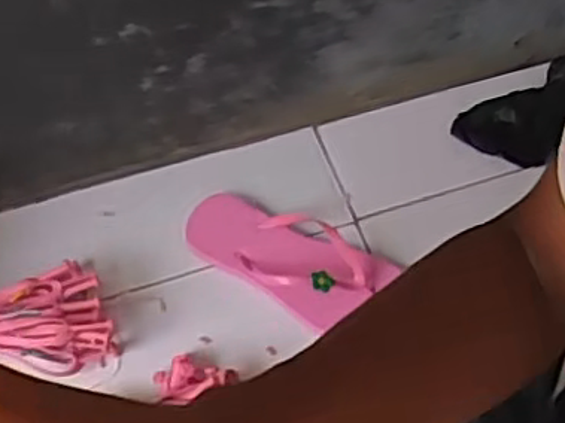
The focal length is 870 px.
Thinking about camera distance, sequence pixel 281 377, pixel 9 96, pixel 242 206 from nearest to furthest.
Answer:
1. pixel 281 377
2. pixel 9 96
3. pixel 242 206

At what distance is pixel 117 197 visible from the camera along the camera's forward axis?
893 mm

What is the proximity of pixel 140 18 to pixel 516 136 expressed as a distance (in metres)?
0.392

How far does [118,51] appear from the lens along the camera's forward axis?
0.770m

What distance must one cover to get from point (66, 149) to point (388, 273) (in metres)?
0.337

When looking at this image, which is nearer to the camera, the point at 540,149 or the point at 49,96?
the point at 49,96

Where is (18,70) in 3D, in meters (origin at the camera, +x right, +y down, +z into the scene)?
(-0.230, -0.123, 0.750)

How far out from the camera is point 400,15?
84.7 cm

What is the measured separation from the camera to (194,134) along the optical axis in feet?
2.924

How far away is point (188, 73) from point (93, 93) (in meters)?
0.091

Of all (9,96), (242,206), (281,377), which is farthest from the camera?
(242,206)

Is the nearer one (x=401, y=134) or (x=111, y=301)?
(x=111, y=301)

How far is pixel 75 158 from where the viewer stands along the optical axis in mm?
864

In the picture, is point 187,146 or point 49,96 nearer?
point 49,96

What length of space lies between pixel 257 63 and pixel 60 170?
8.93 inches

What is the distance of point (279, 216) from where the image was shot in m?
0.854

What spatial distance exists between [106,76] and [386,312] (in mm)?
502

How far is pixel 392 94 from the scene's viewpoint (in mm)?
941

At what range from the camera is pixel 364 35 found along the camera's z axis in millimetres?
852

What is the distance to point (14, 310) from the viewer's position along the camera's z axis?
78.2cm

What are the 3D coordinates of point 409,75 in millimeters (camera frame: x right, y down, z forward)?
(132, -142, 922)

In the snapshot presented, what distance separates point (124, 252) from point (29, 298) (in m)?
0.121

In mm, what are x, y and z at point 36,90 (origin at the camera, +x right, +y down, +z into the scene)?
(-221, -109, 773)
